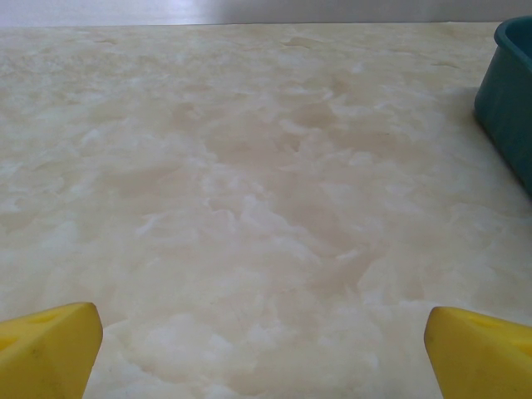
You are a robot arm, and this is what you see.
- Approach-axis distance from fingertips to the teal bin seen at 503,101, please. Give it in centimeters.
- ~17.0 cm.
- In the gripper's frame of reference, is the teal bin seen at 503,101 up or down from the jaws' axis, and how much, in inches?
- 1.4 in up.
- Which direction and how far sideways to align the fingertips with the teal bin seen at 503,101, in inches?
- 6.7 in to the right.
